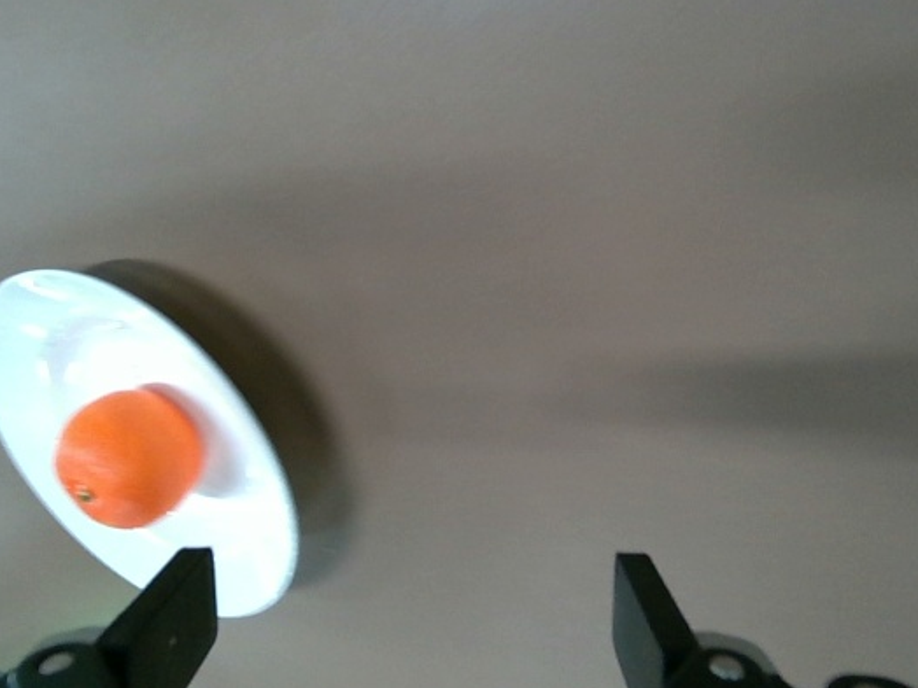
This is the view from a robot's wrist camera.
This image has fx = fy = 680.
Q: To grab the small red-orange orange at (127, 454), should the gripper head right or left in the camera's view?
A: left
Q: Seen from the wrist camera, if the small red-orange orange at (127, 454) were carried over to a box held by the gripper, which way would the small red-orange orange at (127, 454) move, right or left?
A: right
